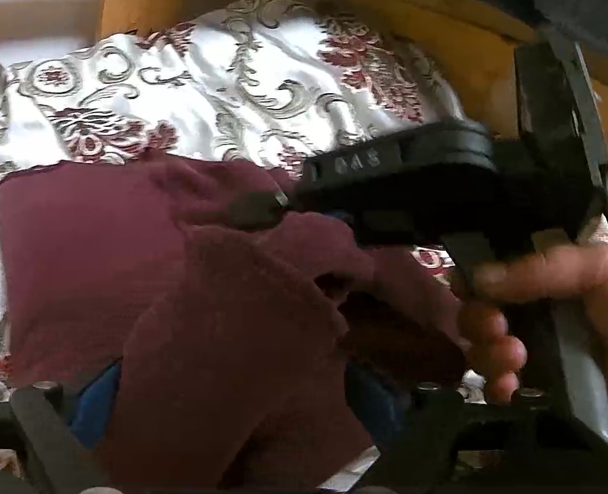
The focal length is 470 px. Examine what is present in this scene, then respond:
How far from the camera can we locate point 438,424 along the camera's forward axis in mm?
84

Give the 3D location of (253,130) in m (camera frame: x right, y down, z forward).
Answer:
(-0.047, -0.112, 0.438)

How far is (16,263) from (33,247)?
0.047 ft

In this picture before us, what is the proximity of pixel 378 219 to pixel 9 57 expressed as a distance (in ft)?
1.612

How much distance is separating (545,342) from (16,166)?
1.159 feet

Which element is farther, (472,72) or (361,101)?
(472,72)

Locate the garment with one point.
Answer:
(84, 258)

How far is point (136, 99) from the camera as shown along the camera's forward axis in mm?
425

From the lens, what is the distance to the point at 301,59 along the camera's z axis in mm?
490

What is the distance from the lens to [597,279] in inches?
6.30

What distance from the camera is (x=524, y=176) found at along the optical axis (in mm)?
164

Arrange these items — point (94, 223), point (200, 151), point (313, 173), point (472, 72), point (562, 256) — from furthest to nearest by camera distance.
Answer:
point (472, 72) → point (200, 151) → point (94, 223) → point (313, 173) → point (562, 256)

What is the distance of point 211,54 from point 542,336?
44.7 cm

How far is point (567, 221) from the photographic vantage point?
0.169m

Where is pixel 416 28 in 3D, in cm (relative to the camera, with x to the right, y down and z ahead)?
(16.6, -30.5, 59.8)

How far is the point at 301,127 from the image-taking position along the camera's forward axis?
1.503 feet

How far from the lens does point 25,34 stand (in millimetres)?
444

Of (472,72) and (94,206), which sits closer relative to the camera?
(94,206)
